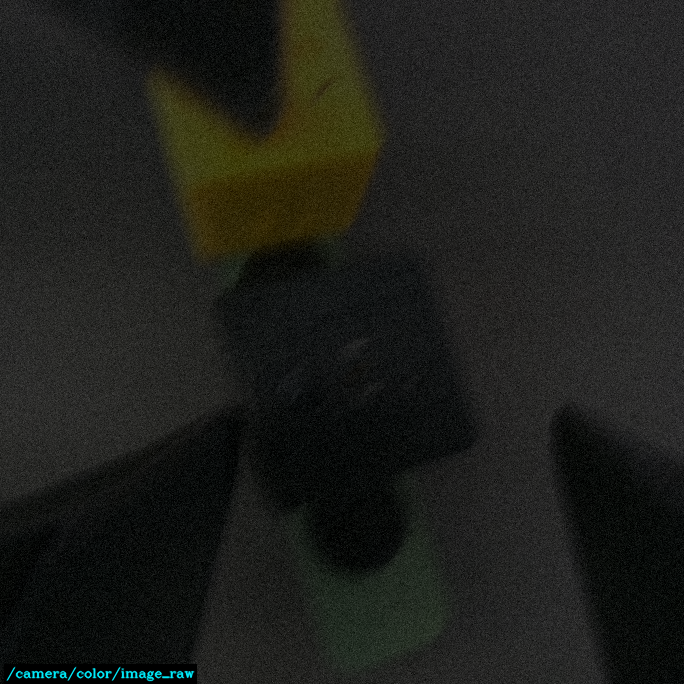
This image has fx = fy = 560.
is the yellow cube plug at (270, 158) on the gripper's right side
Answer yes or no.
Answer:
no
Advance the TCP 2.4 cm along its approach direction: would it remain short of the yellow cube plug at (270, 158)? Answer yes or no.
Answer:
yes
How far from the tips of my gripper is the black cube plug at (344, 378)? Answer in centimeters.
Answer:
1.9 cm
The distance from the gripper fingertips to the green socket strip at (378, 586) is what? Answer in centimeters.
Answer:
10.2 cm
